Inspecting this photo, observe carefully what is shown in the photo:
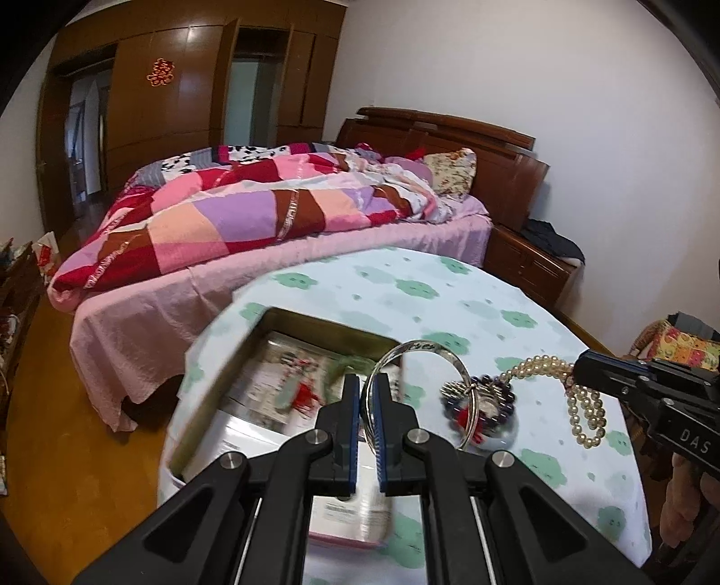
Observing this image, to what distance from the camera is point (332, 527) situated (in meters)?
0.154

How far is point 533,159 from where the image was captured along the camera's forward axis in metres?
1.237

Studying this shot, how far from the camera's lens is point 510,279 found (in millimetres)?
1416

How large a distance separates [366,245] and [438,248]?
16.42 inches

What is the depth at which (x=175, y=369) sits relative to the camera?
682 millimetres

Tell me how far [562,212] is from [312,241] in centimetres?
153.2

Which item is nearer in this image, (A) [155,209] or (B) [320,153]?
(A) [155,209]

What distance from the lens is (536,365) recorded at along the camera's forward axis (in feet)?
0.507

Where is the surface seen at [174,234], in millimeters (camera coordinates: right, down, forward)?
(-519, -207, 612)

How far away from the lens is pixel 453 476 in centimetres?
6.1

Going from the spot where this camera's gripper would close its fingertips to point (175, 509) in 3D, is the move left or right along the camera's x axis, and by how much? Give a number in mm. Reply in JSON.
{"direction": "left", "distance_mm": 46}

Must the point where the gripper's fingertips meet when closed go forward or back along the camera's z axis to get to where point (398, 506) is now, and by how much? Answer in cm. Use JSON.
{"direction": "forward", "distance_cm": 5.0}

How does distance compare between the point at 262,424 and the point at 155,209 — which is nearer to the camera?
the point at 262,424

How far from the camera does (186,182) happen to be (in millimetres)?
789

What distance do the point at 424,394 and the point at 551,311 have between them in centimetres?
139.0

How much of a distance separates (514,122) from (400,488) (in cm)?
209.2

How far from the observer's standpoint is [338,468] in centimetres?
6.9

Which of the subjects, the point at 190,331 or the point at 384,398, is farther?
the point at 190,331

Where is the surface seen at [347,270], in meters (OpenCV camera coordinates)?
(-0.025, -0.064, 0.448)

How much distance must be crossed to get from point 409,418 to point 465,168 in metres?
1.776

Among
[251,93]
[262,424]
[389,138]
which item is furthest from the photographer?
[251,93]

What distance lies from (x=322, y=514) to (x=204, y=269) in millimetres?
693

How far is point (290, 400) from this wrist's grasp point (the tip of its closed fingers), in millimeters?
131

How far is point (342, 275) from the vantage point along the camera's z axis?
17.15 inches

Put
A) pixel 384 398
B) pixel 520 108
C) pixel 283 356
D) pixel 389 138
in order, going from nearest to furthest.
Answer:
pixel 384 398 < pixel 283 356 < pixel 520 108 < pixel 389 138

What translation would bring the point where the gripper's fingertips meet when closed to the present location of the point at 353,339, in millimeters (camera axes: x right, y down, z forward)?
(-9, -4, 157)

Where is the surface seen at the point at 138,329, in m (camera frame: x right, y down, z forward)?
(-0.598, 0.051, 0.559)
